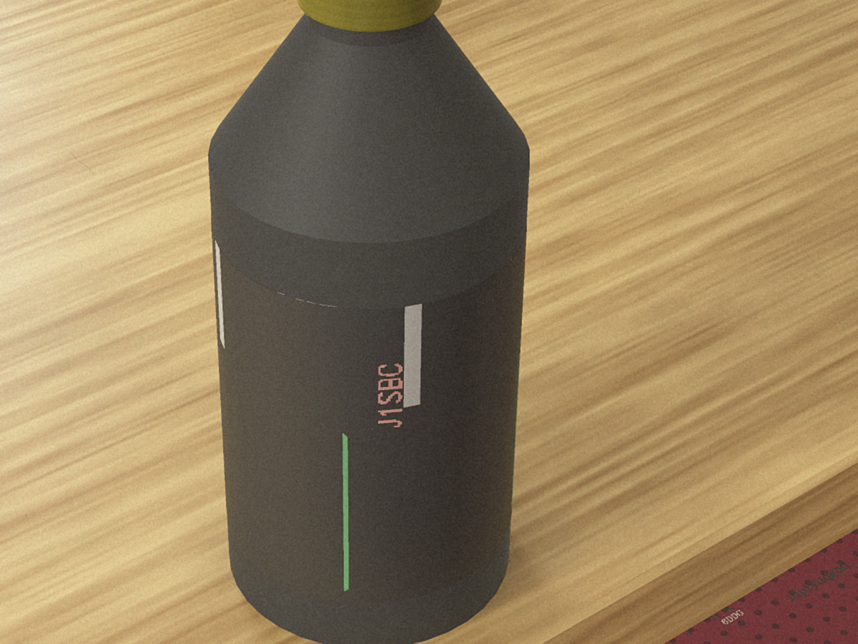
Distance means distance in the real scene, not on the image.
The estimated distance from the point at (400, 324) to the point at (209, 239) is 7.9 inches.
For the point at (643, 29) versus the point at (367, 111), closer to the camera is the point at (367, 111).
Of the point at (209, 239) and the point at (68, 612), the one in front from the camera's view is the point at (68, 612).
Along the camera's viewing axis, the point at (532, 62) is 28.5 inches out.
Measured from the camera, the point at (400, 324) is 17.5 inches away.
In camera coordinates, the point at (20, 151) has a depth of 26.5 inches.
